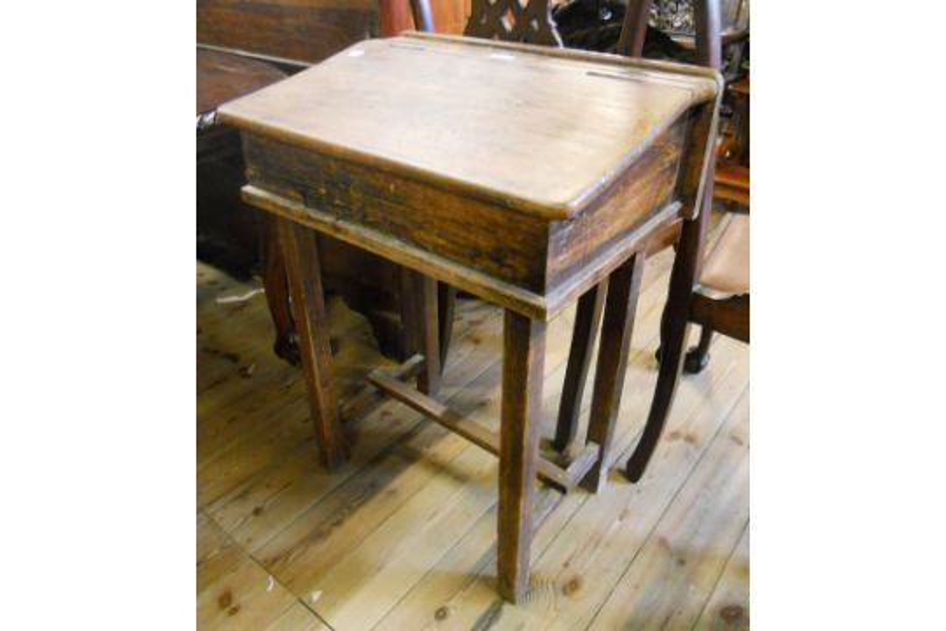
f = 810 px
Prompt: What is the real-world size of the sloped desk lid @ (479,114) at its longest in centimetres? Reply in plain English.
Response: I'd guess 72.9 centimeters.

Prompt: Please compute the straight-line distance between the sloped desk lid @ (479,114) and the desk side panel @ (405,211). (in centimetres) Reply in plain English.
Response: ~18.3 centimeters

